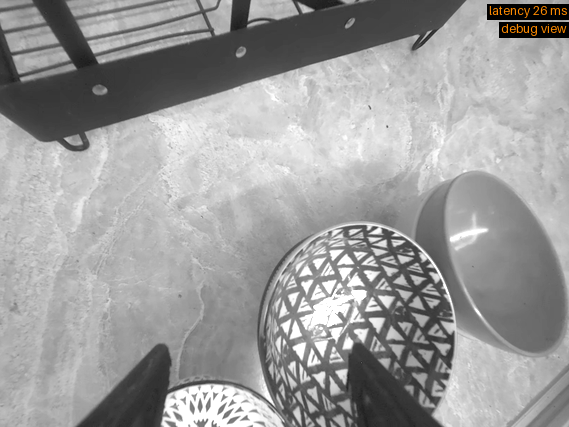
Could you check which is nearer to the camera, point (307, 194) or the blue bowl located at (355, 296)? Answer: The blue bowl located at (355, 296)
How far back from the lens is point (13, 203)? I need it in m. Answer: 0.16 meters
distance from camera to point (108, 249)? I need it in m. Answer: 0.17 meters
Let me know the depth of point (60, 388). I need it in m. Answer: 0.15 meters
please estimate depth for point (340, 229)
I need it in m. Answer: 0.14 meters
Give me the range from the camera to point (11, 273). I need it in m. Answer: 0.15 meters
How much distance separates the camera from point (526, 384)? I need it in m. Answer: 0.25 meters
